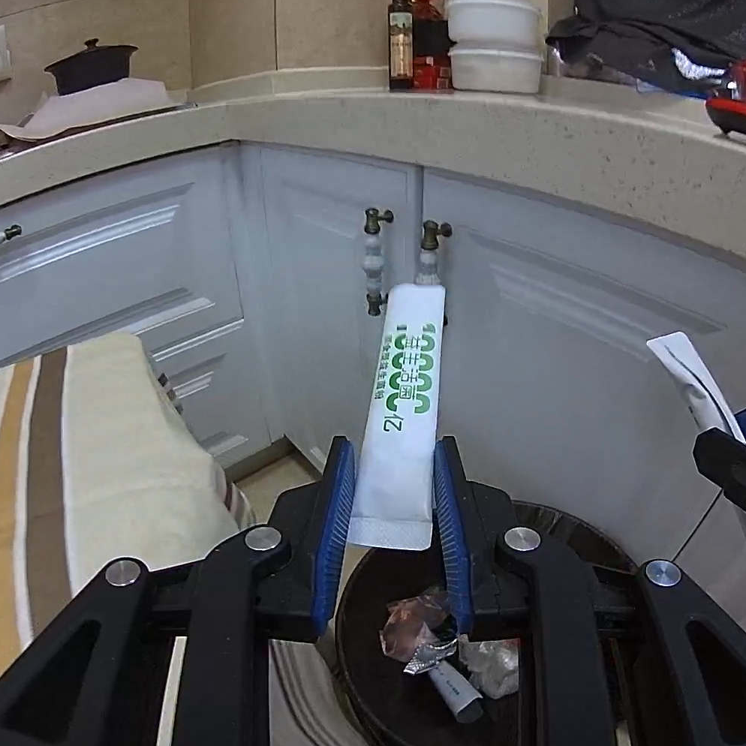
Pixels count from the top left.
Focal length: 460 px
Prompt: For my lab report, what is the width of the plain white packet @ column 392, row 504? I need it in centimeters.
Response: 1.9 centimeters

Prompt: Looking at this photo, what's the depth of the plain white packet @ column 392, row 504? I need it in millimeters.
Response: 116 millimeters

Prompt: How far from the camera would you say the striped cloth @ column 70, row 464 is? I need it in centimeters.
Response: 23.3 centimeters

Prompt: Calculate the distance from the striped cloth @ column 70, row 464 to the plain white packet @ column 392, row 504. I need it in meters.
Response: 0.239 meters

